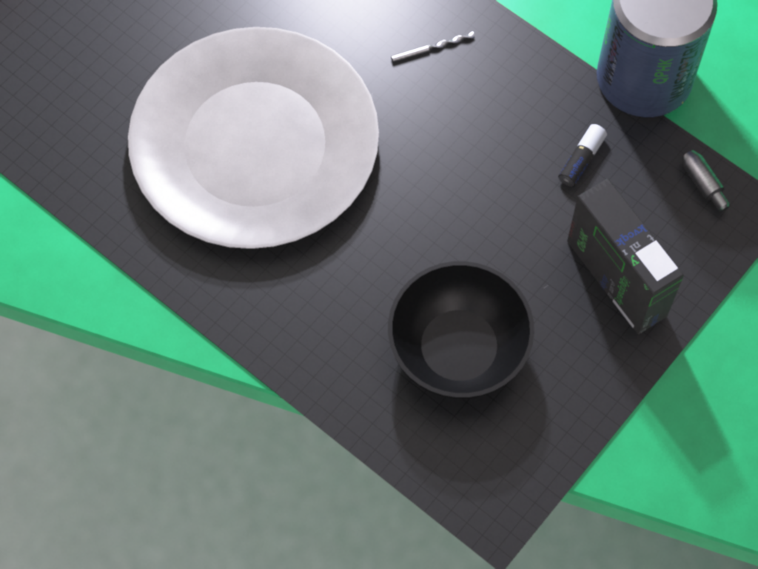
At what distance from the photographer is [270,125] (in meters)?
1.251

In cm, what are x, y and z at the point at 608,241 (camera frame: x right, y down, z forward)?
(15.8, -2.9, 114.1)

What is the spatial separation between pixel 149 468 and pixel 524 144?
94.2 cm

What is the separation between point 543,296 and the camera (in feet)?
3.932

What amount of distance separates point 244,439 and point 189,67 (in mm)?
869

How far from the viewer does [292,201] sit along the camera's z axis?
1.223 metres

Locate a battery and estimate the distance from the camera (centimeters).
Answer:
[582,155], 122.8 centimeters

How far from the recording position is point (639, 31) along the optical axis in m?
1.160

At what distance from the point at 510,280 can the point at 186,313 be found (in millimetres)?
235

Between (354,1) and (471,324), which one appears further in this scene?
(354,1)

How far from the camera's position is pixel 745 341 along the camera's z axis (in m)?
1.186

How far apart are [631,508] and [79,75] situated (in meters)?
0.531

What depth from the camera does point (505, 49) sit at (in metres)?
1.282

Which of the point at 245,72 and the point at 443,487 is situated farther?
the point at 245,72

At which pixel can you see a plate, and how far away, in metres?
(253, 137), 1.247 metres

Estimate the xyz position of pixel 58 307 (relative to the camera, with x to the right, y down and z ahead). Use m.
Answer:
(-0.232, 0.016, 1.199)

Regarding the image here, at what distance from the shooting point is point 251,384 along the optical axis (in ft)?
3.855

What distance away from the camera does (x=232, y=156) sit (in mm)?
1241
